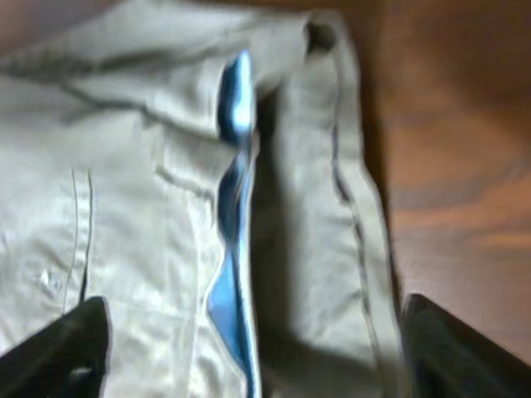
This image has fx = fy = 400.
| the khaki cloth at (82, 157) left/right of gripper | left |
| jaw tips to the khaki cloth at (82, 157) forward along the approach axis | 14 cm |
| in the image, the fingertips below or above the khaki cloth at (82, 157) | below |
